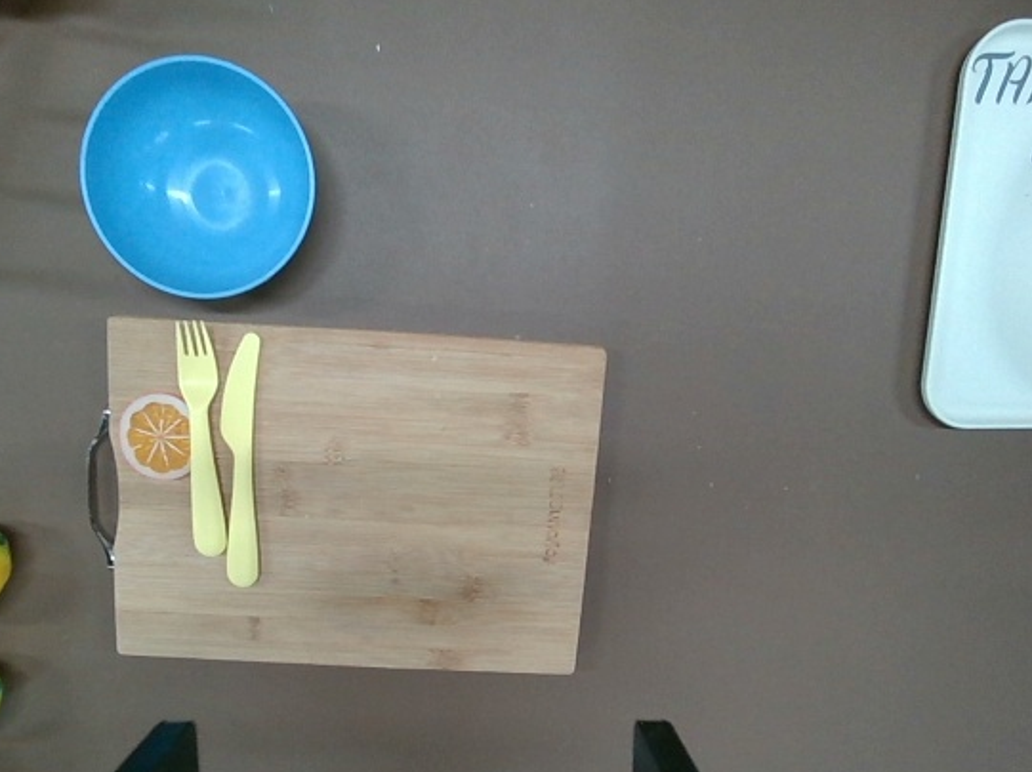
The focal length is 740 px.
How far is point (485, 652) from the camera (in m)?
0.532
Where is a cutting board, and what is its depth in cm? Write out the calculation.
Position in the image: (399, 498)
Endpoints: (120, 485), (590, 511)
Size in the image = sqrt((590 - 120)^2 + (511 - 485)^2) = 471 px
Actual size: about 32.1 cm
Depth = focal length * actual size / size in the image = 740 * 32.1 / 471 = 50.4 cm
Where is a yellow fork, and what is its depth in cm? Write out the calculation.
Position in the image: (201, 439)
Endpoints: (195, 323), (208, 556)
Size in the image = sqrt((208 - 195)^2 + (556 - 323)^2) = 233 px
Actual size: about 15.6 cm
Depth = focal length * actual size / size in the image = 740 * 15.6 / 233 = 49.5 cm
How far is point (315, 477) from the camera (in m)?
0.502
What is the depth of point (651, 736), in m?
0.140
